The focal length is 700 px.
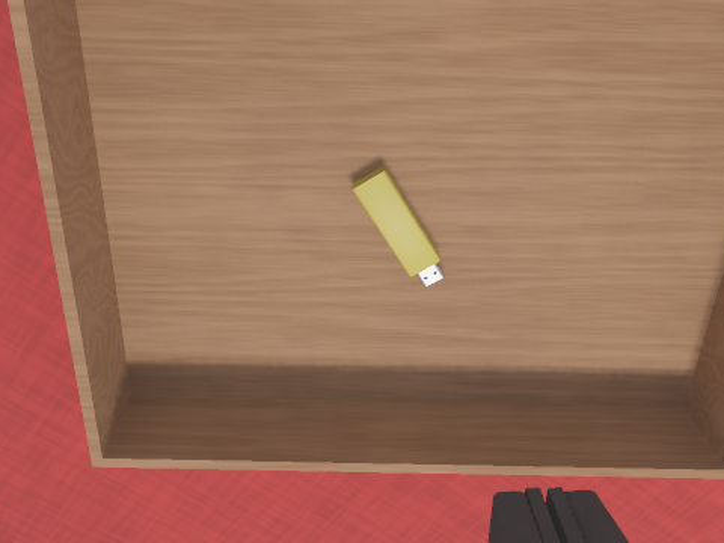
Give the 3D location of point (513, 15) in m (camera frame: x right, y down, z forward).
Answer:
(0.045, -0.077, 0.211)

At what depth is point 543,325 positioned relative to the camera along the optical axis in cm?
25.9

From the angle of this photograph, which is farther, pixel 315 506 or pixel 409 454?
pixel 315 506

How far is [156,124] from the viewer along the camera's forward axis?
223mm

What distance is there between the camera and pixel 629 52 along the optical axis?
21.6 cm

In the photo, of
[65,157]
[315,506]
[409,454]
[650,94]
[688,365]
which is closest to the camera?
[65,157]

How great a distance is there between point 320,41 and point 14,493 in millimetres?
229

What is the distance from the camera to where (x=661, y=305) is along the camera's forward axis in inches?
10.08

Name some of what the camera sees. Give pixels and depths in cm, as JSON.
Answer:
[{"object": "plug", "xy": [398, 225], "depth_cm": 23.4}, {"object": "tray", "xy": [531, 181], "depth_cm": 23.4}]

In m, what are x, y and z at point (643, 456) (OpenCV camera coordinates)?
(0.100, 0.065, 0.250)

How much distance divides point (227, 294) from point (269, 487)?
3.76 inches

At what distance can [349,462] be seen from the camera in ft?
0.79

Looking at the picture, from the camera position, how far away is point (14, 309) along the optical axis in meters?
0.26

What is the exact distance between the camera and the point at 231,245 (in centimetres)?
24.3

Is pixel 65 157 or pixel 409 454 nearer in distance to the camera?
pixel 65 157

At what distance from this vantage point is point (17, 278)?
0.821 feet

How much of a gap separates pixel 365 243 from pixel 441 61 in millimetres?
66

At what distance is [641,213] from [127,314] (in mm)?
185
